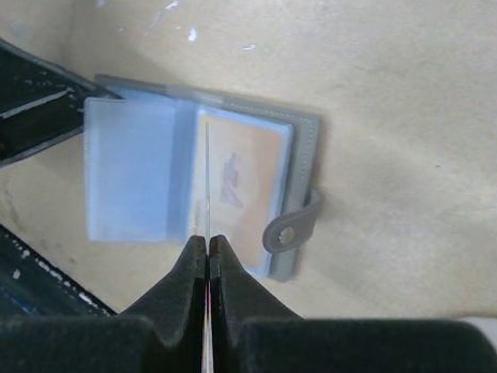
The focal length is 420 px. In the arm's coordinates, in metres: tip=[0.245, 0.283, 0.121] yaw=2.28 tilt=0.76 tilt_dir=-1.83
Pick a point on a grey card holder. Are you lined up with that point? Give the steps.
Grey card holder: at (291, 227)
Spot straight below the gripper: (300, 178)
Error right in the image ≈ 0.002 m
Error up in the image ≈ -0.024 m
Image right, in the arm's axes = (cos(yaw), sin(yaw)) = (cos(2.28), sin(2.28)) = (-0.651, 0.759)
Image up, in the arm's axes = (-sin(yaw), cos(yaw)) = (-0.759, -0.651)
Move = error right × image right + error up × image up = 0.002 × (-0.651, 0.759) + (-0.024) × (-0.759, -0.651) = (0.017, 0.017) m
New position = tip + move = (0.245, 0.283) + (0.017, 0.017) = (0.262, 0.300) m
Length of the move = √(0.017² + 0.017²) = 0.024 m
Lined up (within 0.02 m)? 0.024 ≥ 0.02, so no
